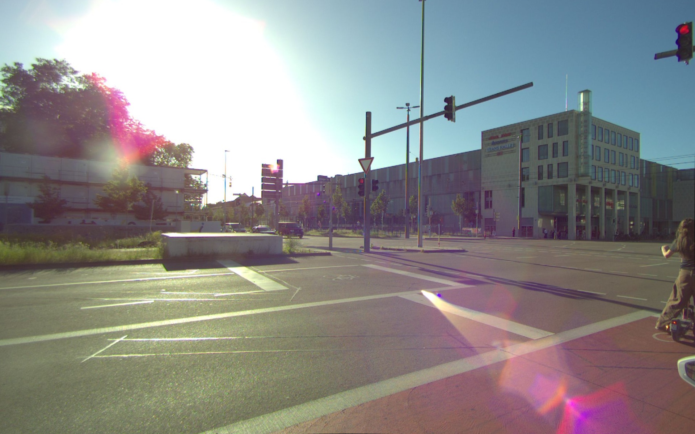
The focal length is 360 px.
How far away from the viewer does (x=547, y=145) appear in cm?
6314

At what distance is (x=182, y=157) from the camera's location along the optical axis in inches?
2511

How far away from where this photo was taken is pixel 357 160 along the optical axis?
16.5 m

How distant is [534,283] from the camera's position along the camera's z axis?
8.50 meters

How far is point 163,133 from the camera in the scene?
6582 cm

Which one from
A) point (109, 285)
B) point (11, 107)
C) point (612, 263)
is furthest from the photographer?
point (11, 107)

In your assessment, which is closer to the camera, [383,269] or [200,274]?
[200,274]

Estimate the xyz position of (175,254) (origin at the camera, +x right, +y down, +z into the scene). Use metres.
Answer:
(-5.73, 1.09, 11.70)

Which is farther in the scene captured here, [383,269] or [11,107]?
[11,107]

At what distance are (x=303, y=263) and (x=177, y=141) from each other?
64.8 meters

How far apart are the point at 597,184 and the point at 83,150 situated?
8428 centimetres

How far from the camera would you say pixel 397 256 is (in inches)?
530

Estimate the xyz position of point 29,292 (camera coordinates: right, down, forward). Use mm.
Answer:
(-5858, 1275, 6514)

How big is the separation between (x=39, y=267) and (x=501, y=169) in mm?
72580

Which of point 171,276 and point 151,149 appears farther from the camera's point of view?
point 151,149

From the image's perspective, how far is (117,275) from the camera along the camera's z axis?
8.30 metres

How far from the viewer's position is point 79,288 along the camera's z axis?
6.91 m

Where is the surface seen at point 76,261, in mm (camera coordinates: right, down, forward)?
(-7740, 1147, 10092)

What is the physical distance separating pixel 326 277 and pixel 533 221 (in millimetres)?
65920

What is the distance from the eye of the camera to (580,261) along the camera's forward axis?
1355 centimetres

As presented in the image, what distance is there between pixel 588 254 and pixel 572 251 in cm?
125

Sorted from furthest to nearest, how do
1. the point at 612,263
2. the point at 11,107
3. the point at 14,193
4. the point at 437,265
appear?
the point at 11,107
the point at 14,193
the point at 612,263
the point at 437,265

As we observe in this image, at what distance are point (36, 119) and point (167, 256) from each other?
5199 centimetres
